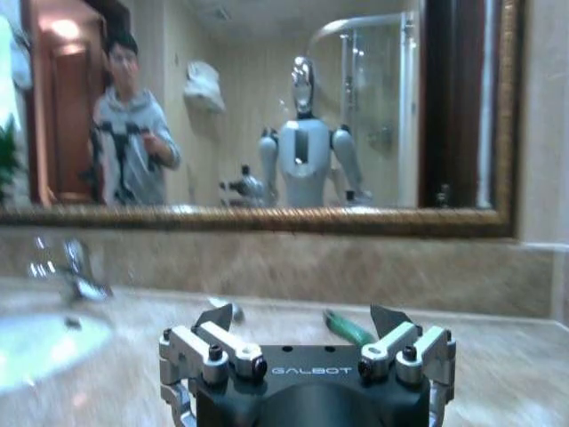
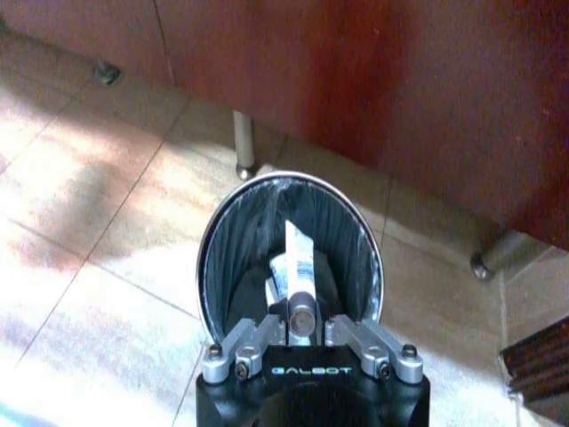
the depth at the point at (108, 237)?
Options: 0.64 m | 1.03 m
0.64 m
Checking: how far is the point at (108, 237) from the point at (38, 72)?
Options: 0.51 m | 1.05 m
0.51 m
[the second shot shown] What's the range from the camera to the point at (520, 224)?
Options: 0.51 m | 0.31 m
0.51 m
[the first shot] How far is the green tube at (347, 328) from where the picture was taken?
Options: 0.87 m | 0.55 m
0.55 m
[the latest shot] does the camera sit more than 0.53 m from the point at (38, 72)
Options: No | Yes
Yes
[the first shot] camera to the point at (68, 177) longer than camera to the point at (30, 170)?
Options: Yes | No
Yes
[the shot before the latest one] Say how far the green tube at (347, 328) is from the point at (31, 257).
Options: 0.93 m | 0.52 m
0.93 m
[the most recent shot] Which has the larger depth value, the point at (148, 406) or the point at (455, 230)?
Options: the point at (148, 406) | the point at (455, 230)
the point at (455, 230)
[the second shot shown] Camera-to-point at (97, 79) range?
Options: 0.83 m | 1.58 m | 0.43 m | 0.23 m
0.83 m
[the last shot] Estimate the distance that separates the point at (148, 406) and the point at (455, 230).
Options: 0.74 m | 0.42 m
0.74 m
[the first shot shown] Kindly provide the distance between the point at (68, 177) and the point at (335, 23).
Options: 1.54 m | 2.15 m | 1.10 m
2.15 m
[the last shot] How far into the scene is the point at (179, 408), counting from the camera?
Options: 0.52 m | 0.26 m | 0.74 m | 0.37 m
0.52 m
